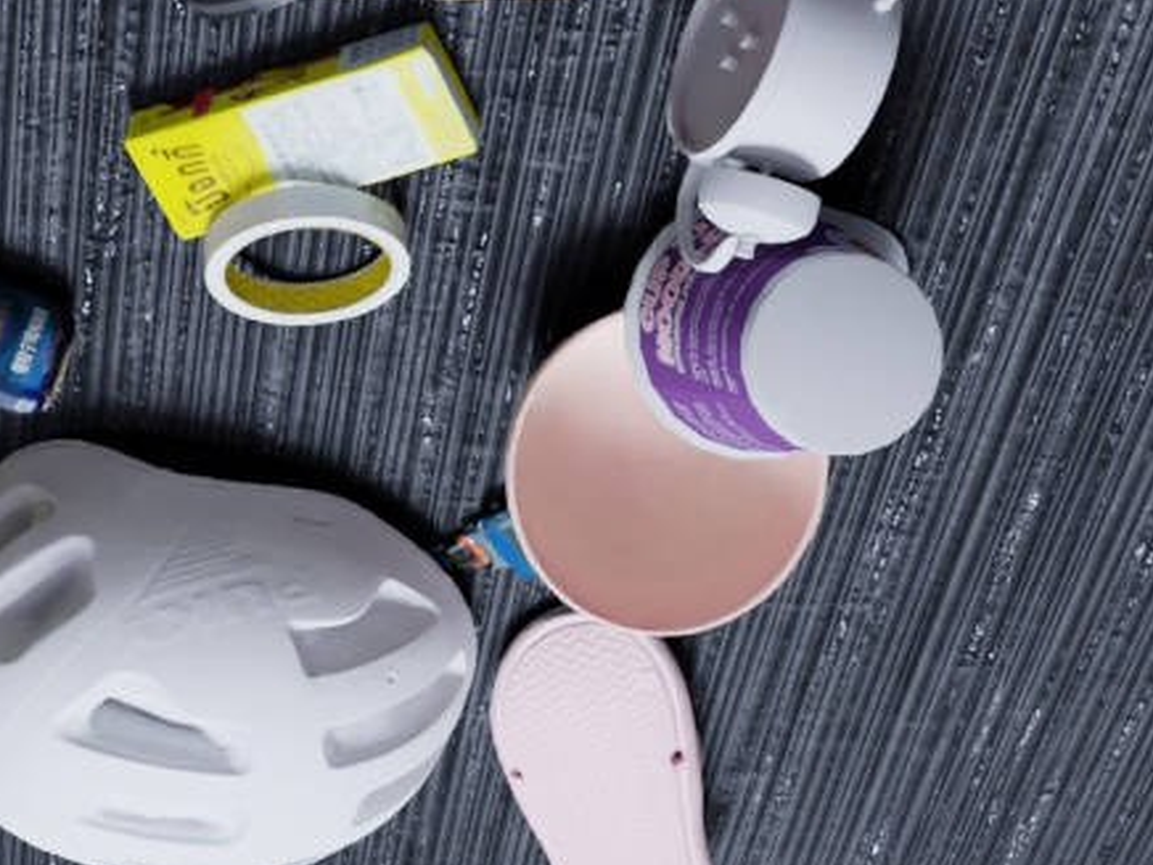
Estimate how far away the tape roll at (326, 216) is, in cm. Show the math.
Edge pixels: (200, 253), (410, 253)
True size ≈ 9.6 cm
Apparent size = 410 − 200 = 210 px
Focal length ≈ 2430 px
Depth = focal length × true size ÷ apparent size = 2430 × 9.6 ÷ 210 = 111.1 cm
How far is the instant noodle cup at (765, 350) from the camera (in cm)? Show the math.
Edge pixels: (627, 330), (943, 330)
True size ≈ 13.4 cm
Apparent size = 943 − 627 = 316 px
Depth = focal length × true size ÷ apparent size = 2430 × 13.4 ÷ 316 = 103.0 cm
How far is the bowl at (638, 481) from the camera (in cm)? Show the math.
Edge pixels: (521, 397), (785, 582)
True size ≈ 15.0 cm
Apparent size = √((785 − 521)² + (582 − 397)²) = 322 px
Depth = focal length × true size ÷ apparent size = 2430 × 15.0 ÷ 322 = 113.2 cm
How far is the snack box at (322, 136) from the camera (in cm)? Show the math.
Edge pixels: (143, 183), (462, 83)
True size ≈ 15.0 cm
Apparent size = √((462 − 143)² + (183 − 83)²) = 334 px
Depth = focal length × true size ÷ apparent size = 2430 × 15.0 ÷ 334 = 109.1 cm
